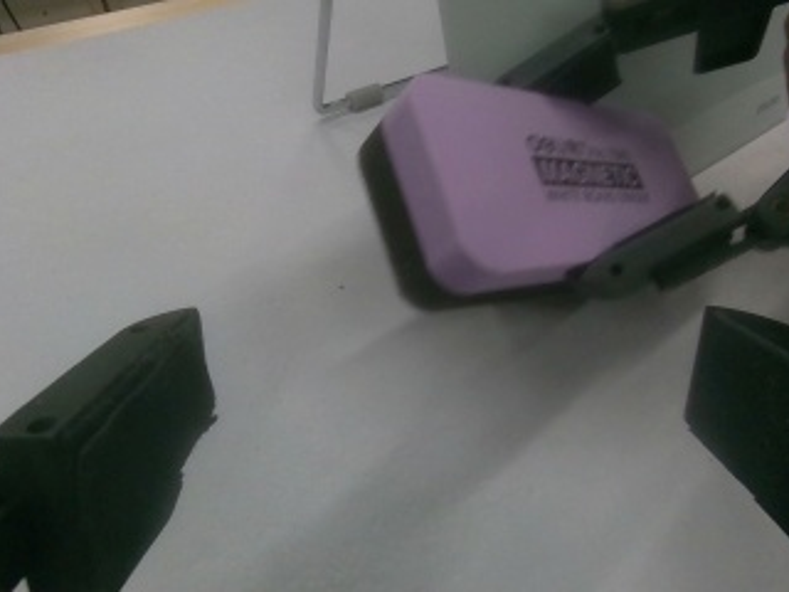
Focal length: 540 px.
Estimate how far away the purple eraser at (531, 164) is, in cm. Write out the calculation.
Real span ≈ 5.0 cm
Endpoints: (498, 88), (576, 266)
Apparent span = √((576 - 498)² + (266 - 88)²) = 194 px
Depth = focal length × real span / apparent span = 540 × 5.0 / 194 = 13.9 cm
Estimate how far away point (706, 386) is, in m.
0.081
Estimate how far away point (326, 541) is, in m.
0.132
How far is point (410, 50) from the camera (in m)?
0.337
